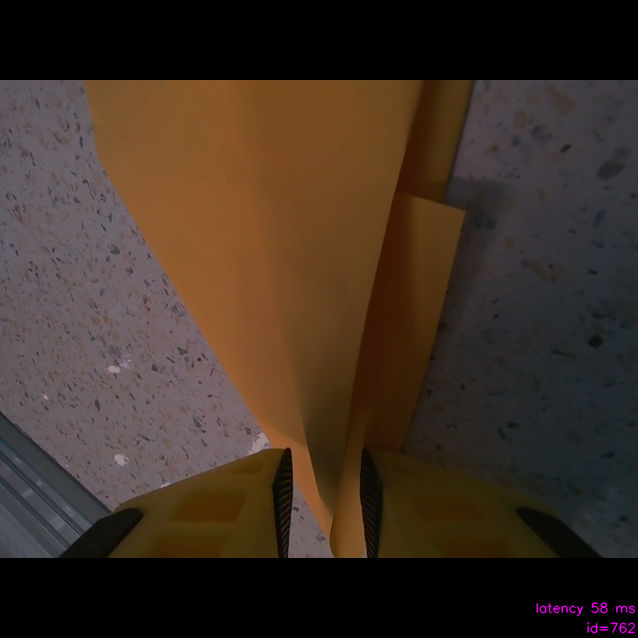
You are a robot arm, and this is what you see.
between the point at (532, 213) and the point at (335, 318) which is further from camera The point at (335, 318) sits farther back.
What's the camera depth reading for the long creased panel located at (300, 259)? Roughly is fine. It's about 3 in away.
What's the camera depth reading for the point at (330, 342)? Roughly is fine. The depth is 4 in.
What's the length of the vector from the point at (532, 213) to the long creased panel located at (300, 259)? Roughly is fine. Somewhere around 2 in.
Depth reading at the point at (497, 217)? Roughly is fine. Looks like 3 in.
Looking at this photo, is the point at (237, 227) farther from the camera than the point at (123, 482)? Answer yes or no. No.
